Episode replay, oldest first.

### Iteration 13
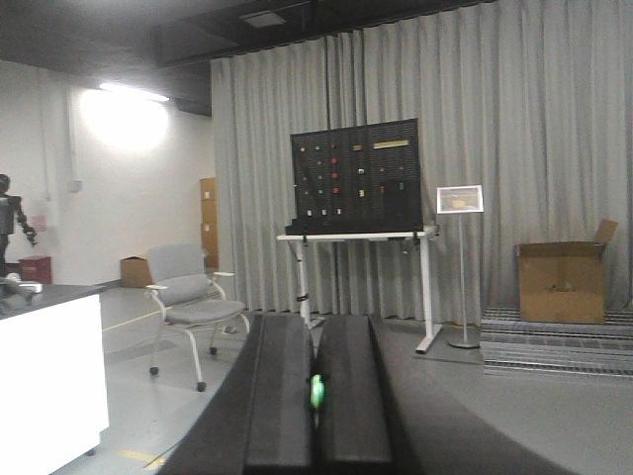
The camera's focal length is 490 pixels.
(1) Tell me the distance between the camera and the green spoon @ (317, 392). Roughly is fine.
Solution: The camera is 0.1 meters from the green spoon @ (317, 392).
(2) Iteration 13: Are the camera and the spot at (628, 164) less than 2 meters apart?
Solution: No.

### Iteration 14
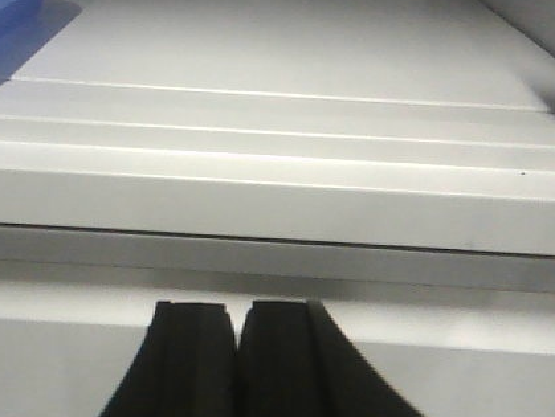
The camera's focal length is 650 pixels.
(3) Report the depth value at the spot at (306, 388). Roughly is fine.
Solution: 0.1 meters or so.

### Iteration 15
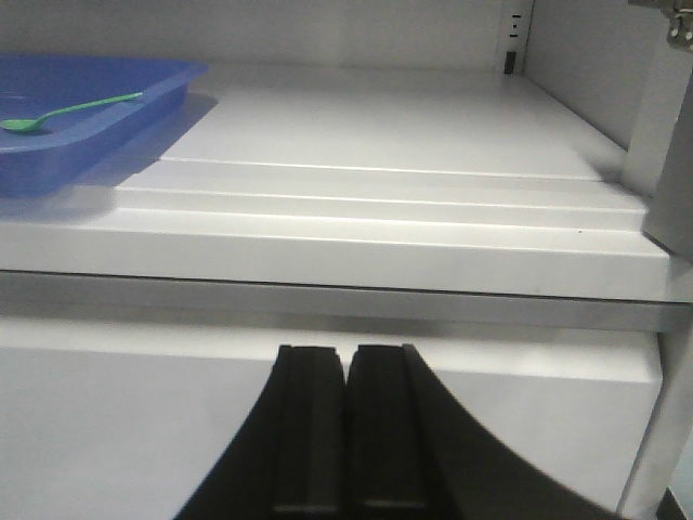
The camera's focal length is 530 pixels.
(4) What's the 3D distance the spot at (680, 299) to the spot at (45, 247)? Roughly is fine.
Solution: Roughly 0.3 meters in a straight line.
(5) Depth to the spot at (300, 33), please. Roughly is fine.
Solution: The camera is 0.6 meters from the spot at (300, 33).
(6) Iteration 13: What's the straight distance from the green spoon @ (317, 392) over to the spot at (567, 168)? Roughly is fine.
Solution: It's about 3.7 meters.
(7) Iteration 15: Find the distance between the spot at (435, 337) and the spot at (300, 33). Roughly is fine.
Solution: It comes to 0.5 meters.
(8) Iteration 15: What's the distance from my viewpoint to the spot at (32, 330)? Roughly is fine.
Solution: The depth is 0.3 meters.
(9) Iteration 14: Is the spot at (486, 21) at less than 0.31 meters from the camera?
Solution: No.
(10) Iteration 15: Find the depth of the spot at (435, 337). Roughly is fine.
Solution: It's 0.3 meters away.
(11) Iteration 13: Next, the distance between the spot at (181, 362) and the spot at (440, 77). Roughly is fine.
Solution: Around 2.7 meters, point to point.
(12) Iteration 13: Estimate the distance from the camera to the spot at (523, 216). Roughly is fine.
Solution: 3.5 meters, roughly.
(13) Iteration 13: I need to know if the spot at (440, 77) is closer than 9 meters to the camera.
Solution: Yes.
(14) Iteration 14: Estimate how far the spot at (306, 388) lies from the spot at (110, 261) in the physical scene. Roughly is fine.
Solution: Close to 0.2 meters.
